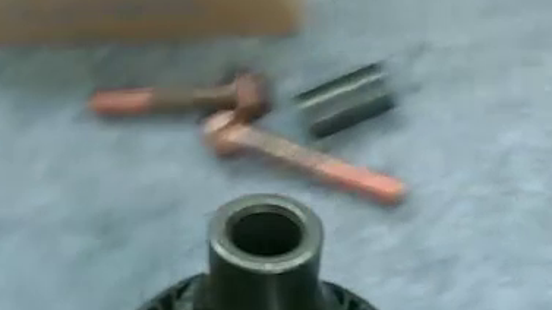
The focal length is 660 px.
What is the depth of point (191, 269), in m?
0.238
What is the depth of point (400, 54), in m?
0.250
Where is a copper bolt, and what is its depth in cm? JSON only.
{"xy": [230, 136], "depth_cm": 23.9}
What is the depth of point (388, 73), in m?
0.248
